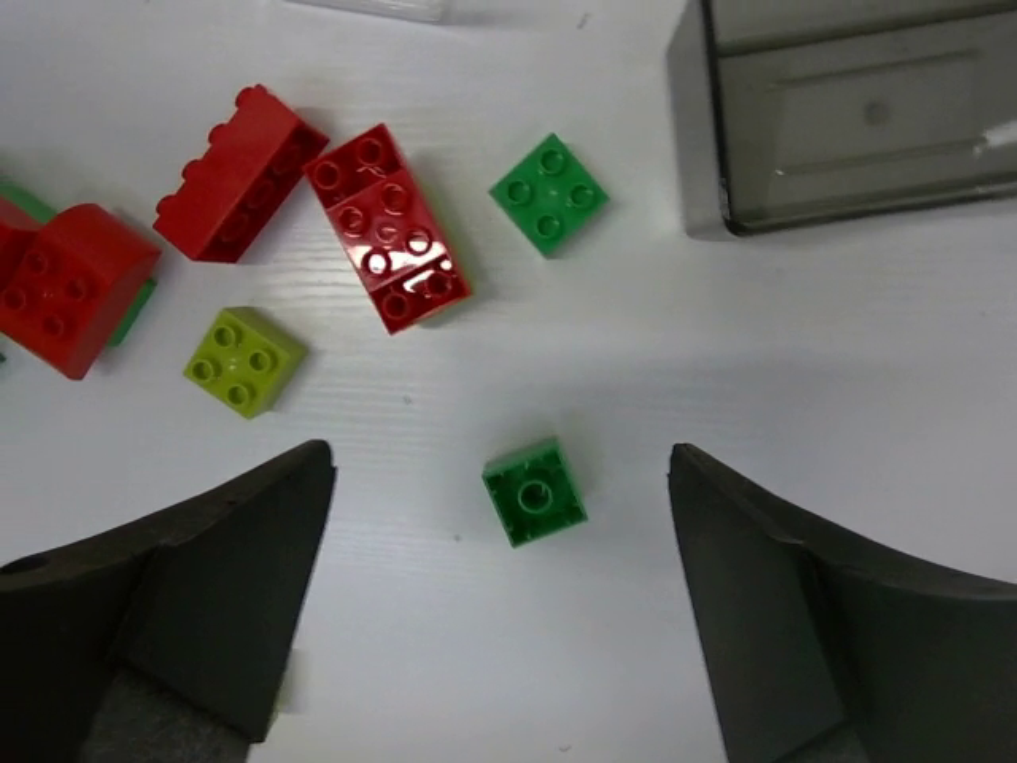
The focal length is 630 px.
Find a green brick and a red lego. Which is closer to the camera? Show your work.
Green brick: pixel (245, 361), depth: about 23.6 cm
Red lego: pixel (245, 175), depth: about 21.4 cm
Comparison: 21.4 < 23.6
Answer: red lego
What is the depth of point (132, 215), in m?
0.248
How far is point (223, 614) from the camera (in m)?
0.097
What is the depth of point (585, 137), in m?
0.238
